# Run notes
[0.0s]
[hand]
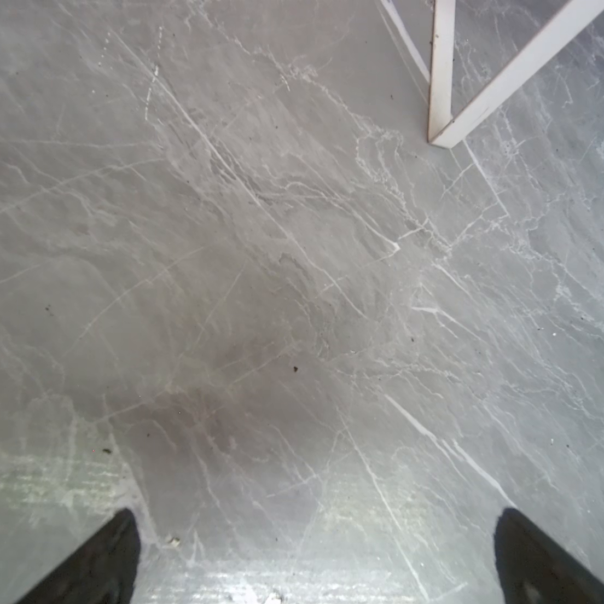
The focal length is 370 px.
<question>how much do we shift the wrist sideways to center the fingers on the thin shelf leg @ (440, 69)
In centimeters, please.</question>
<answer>right by 6.7 centimeters</answer>
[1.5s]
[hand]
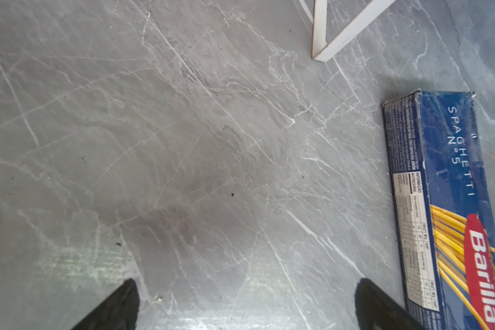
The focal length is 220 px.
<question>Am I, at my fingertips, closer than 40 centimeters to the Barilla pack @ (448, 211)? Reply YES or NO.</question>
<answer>YES</answer>
